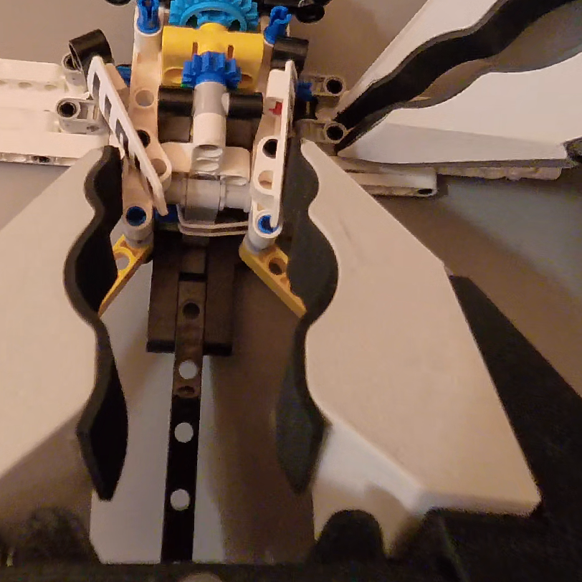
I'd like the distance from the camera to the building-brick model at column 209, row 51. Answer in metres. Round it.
0.12 metres
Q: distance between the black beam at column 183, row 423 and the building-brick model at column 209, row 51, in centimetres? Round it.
10 centimetres
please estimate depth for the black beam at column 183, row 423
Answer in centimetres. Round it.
16 centimetres
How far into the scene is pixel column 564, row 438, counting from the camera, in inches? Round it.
3 inches
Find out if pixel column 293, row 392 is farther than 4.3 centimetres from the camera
yes
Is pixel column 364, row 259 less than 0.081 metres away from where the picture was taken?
no
